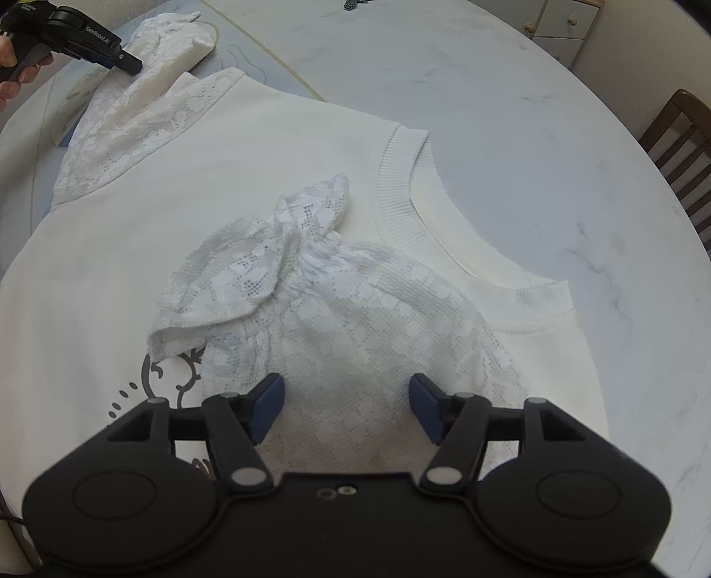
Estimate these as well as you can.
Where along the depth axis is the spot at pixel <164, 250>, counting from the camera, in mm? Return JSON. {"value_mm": 198}
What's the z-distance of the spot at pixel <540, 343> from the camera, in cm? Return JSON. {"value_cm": 18.9}
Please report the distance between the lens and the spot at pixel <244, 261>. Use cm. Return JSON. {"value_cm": 15.4}
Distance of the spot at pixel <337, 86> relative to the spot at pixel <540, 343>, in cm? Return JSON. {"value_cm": 25.8}
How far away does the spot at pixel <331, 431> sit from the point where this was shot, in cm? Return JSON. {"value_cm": 14.4}
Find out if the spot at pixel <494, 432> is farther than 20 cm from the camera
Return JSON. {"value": false}
